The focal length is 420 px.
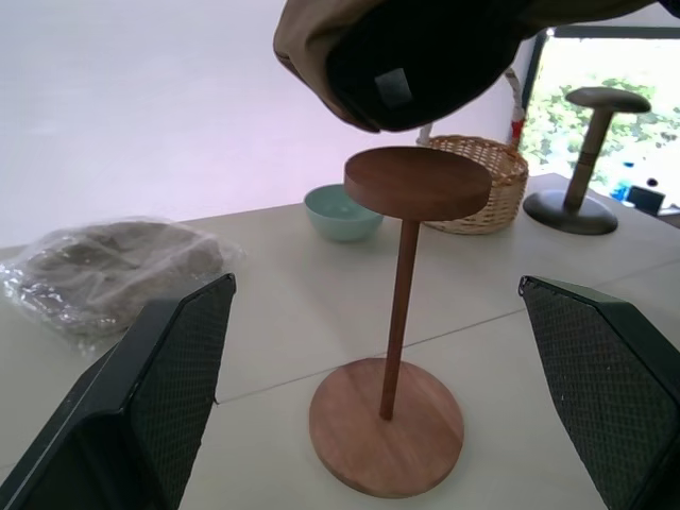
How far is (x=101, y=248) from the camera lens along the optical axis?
47.0cm

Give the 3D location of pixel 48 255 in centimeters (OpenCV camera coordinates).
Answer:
(-31.3, -0.1, 44.5)

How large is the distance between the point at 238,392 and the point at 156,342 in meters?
0.360

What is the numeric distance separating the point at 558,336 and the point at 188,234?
0.506 m

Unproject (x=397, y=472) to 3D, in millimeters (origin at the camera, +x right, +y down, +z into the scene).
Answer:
(46, 171, 329)

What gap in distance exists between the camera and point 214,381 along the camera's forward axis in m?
0.089

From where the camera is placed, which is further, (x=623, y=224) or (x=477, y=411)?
(x=623, y=224)

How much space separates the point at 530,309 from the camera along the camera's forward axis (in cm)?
10.4

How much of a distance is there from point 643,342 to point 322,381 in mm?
355

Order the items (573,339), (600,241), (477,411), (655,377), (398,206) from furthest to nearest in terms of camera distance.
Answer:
(600,241), (477,411), (398,206), (573,339), (655,377)

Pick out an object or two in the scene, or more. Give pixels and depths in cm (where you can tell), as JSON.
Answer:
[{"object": "brown cap", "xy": [424, 53]}, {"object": "wicker basket", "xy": [509, 189], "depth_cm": 64.4}]

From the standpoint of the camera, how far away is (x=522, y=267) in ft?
1.983

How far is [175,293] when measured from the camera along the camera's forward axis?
0.082 metres

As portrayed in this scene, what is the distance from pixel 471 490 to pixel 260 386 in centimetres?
20.7

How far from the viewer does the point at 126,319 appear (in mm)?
411

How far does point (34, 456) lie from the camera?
54 millimetres

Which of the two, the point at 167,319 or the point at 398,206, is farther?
the point at 398,206

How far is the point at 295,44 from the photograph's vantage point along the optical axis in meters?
0.212
